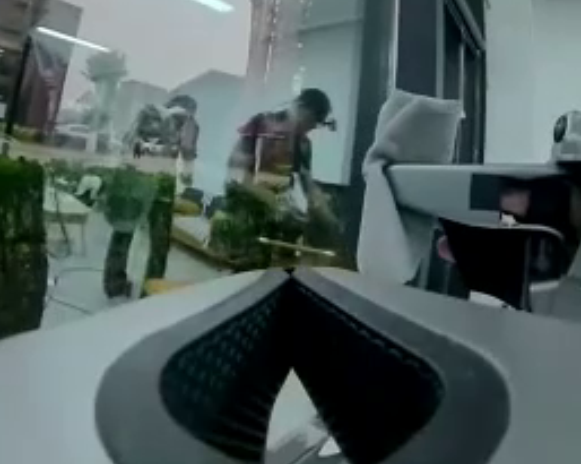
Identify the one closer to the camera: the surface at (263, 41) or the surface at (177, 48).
The surface at (177, 48)

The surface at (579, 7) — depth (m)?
Roughly 1.684 m

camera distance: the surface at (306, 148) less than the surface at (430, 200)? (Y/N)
N

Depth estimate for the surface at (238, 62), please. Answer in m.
Roughly 0.679 m

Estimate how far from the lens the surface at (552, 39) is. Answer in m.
Roughly 1.867 m

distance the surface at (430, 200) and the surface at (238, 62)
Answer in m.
Roughly 0.646 m

